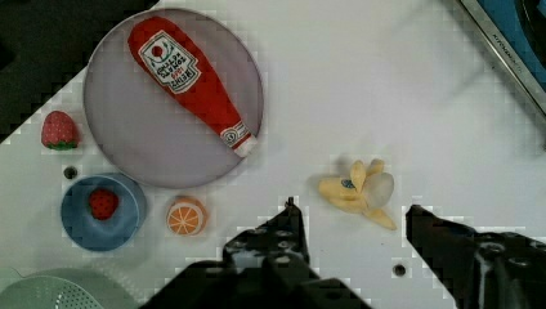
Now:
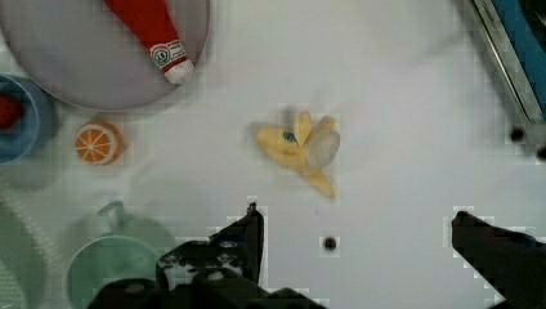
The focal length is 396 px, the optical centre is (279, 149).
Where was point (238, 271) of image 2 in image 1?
on the gripper
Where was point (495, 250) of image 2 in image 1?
on the gripper
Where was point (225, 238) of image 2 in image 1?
on the gripper
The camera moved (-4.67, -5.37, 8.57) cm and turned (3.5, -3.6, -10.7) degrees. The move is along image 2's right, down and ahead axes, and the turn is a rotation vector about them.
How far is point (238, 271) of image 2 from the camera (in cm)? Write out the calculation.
Match in image 1: it moves with the camera, so can't triangulate
Depth by eye ~ 10.6 cm
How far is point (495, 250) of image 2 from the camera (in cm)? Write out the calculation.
Match in image 1: it moves with the camera, so can't triangulate
Depth by eye ~ 13.6 cm
